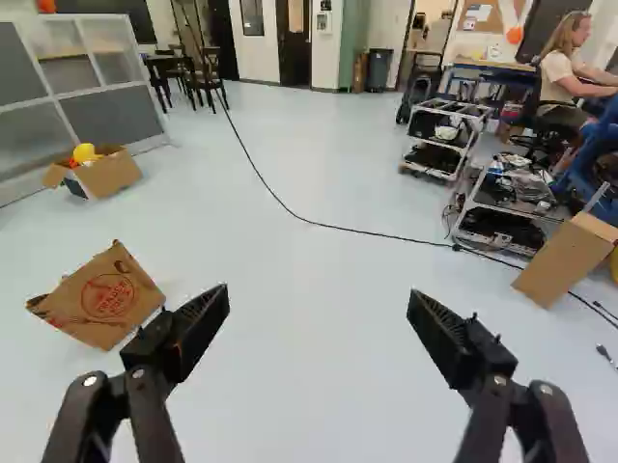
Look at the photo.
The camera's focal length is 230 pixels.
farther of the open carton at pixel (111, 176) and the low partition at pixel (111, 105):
low partition
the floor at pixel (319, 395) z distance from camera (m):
0.855
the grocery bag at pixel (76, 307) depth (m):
0.879
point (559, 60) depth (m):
1.619
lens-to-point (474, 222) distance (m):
1.427
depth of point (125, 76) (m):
2.272
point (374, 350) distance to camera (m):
0.982
